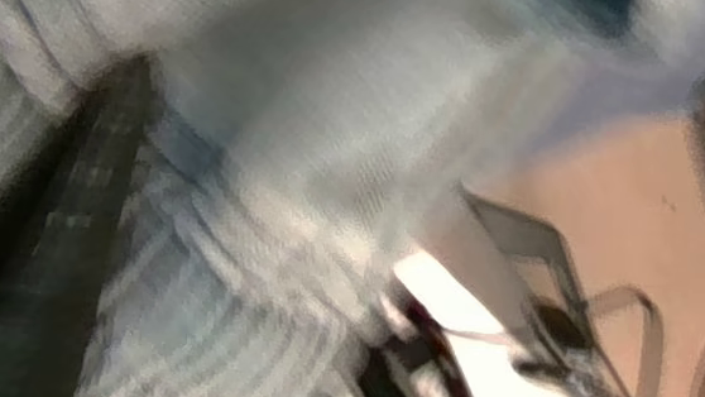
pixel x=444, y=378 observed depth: 0.698 m.
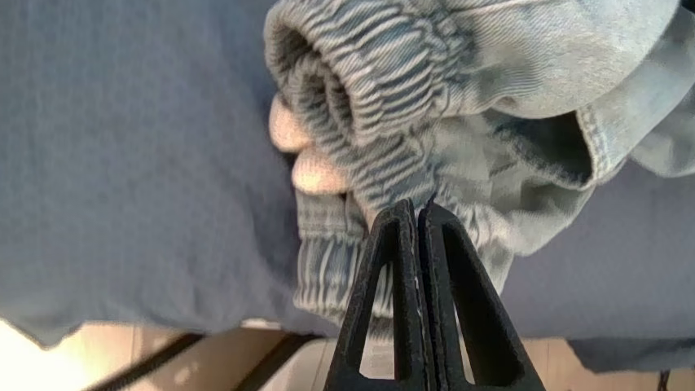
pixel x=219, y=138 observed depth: 0.272 m.
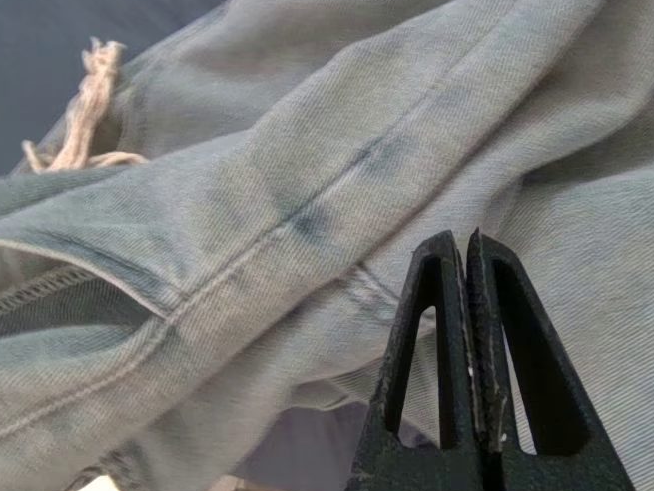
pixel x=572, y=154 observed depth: 0.199 m.
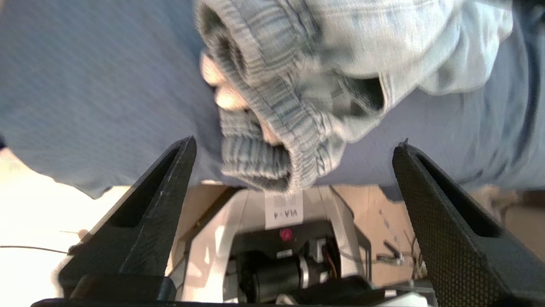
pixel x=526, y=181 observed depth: 0.560 m.
